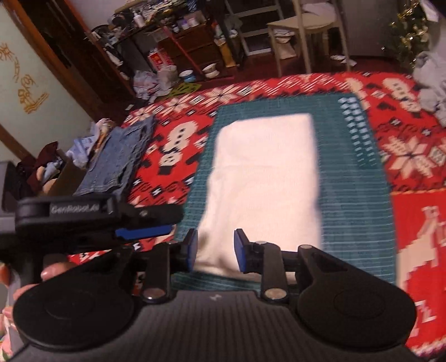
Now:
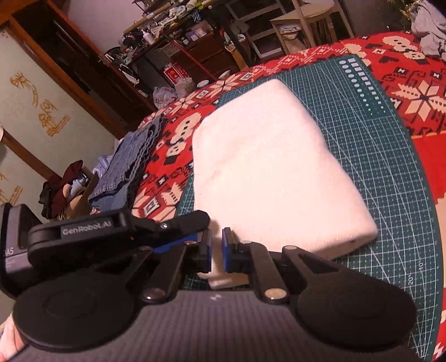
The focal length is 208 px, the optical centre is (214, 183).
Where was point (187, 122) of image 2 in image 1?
[182, 130]
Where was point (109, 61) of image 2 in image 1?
[95, 40]
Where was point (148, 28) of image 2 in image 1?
[141, 10]
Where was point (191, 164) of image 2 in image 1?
[189, 180]
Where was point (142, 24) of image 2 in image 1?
[135, 5]
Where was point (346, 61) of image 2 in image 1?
[346, 100]
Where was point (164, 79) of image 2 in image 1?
[147, 63]
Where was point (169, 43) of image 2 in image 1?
[160, 29]
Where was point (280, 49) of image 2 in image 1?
[269, 50]
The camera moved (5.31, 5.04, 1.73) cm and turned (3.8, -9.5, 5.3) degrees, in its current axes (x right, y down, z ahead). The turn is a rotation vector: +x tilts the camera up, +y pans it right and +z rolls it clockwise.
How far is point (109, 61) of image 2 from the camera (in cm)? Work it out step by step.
In image 1: (95, 40)
Lens distortion: too large to triangulate
Estimated depth ≈ 167.2 cm
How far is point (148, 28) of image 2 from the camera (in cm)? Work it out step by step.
In image 1: (141, 10)
Lens distortion: too large to triangulate
Estimated depth ≈ 157.1 cm
